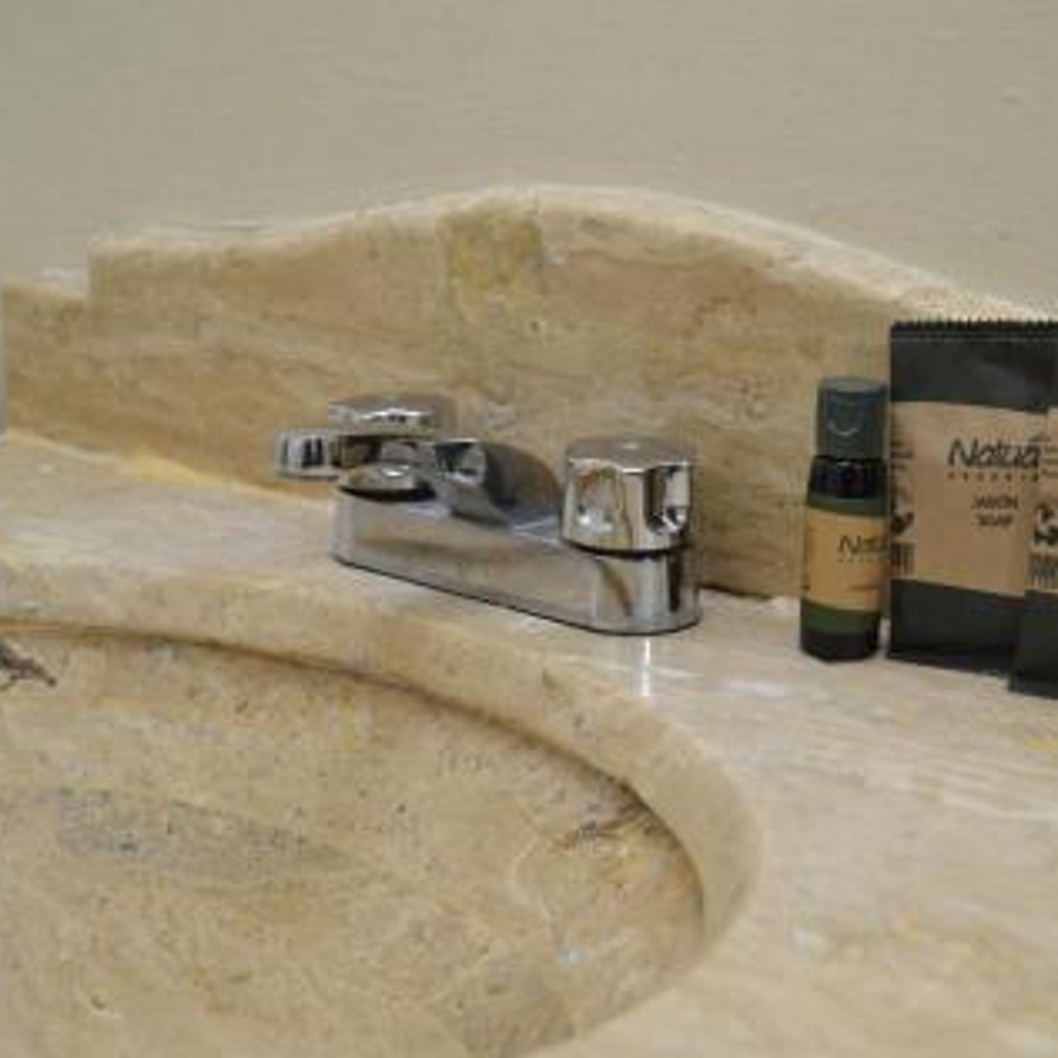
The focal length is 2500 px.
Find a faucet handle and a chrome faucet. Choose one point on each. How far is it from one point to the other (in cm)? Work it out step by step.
Faucet handle: pixel (627, 493), depth ≈ 80.7 cm
Chrome faucet: pixel (507, 513), depth ≈ 85.3 cm
Gap across the image ≈ 4.3 cm
Depth gap = 85.3 − 80.7 = 4.6 cm
Total distance = √(gap across the image² + depth gap²) = √(4.3² + 4.6²) = 6.3 cm
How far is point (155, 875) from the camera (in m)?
0.848
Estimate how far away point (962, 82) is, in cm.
78.9
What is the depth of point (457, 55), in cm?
89.4
